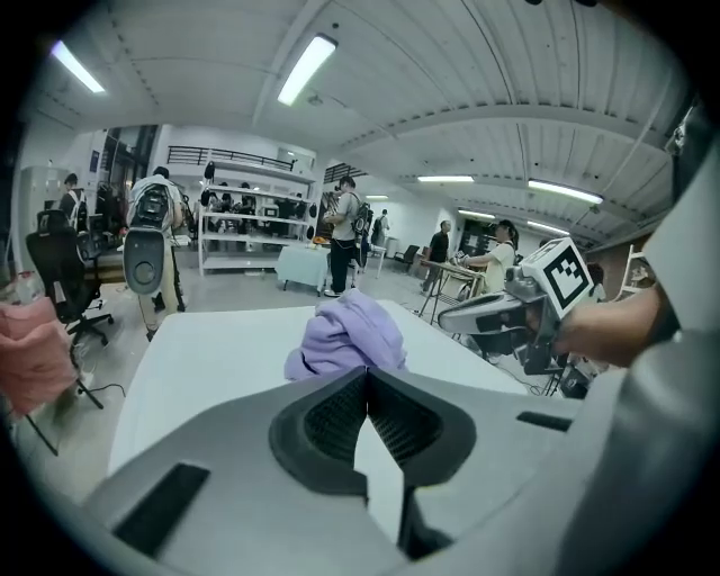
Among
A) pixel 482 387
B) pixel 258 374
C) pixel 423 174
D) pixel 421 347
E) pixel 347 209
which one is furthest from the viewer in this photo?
pixel 423 174

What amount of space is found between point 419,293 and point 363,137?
3438 mm

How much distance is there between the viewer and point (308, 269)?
226.8 centimetres

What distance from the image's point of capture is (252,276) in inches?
103.62

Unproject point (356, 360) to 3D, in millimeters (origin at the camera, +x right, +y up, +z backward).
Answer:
(-12, -126, -263)

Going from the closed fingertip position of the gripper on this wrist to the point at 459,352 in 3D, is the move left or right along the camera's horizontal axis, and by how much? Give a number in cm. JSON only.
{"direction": "right", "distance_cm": 28.3}

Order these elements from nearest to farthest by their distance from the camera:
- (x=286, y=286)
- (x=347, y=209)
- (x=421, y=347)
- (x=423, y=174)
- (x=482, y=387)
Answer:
(x=482, y=387), (x=421, y=347), (x=347, y=209), (x=286, y=286), (x=423, y=174)

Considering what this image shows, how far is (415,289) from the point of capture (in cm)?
393.8

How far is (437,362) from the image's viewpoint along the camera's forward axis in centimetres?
39.5

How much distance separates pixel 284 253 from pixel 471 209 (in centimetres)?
555.2

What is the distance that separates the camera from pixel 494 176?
264.7 cm

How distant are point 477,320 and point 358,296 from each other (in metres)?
0.196

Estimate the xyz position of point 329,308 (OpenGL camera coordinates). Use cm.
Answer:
(-6.2, -4.5, -30.4)

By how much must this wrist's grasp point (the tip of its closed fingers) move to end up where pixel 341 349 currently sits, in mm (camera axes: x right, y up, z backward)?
(-44, -54, -158)

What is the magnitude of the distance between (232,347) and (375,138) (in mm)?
3541

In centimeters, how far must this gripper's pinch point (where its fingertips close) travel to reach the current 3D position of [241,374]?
27.8

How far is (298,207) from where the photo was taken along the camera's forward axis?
2801 mm

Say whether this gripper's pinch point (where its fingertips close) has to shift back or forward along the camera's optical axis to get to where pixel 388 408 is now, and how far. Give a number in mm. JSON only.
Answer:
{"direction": "back", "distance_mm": 24}

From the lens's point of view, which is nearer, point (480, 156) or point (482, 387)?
point (482, 387)

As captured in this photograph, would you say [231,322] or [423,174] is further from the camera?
[423,174]

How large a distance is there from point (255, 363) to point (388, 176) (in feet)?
17.268

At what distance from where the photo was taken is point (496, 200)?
3.862 meters

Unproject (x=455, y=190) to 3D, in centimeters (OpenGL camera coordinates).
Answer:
(269.5, 275.0, -426.4)

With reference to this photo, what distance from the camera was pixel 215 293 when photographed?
186.2cm

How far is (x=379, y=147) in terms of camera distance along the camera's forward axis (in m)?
2.971

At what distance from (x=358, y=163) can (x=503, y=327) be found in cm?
467.0

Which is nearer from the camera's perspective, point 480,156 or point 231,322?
point 231,322
